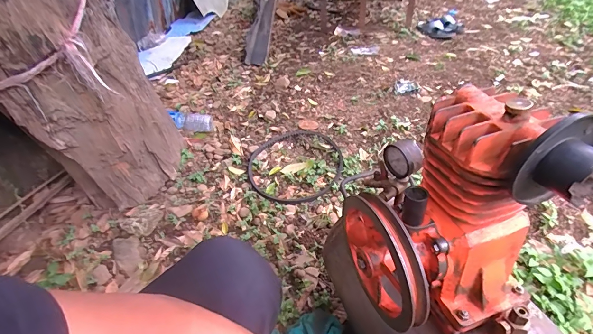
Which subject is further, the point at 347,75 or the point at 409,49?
the point at 409,49

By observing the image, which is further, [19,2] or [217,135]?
[217,135]

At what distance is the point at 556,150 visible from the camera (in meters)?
0.229

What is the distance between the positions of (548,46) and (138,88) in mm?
2012

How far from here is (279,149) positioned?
44.10 inches

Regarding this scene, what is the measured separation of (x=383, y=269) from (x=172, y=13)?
2475mm

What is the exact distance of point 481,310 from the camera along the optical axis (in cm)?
35.1

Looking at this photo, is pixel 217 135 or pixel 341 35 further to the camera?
pixel 341 35

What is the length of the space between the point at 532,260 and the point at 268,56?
158.2cm

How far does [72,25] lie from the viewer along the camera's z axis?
0.646 metres

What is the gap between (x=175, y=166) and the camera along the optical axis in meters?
0.970

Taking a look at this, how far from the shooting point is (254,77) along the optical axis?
1.632 meters

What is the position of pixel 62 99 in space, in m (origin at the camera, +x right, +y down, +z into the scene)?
(-0.509, -0.146, 0.686)

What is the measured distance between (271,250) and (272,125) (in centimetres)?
57.9

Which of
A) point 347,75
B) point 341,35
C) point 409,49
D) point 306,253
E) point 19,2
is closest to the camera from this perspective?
point 19,2

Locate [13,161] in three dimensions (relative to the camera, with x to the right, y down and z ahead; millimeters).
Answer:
(-833, -16, 929)

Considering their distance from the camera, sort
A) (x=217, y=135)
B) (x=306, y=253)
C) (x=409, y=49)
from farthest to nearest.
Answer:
(x=409, y=49), (x=217, y=135), (x=306, y=253)

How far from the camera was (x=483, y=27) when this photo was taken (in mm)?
1996

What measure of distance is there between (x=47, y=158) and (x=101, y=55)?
0.471 m

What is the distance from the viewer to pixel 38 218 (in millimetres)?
896

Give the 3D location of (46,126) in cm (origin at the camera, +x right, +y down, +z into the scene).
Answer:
(-54.9, -8.8, 69.2)

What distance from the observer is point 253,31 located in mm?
1984

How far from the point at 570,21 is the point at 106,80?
249.5 cm
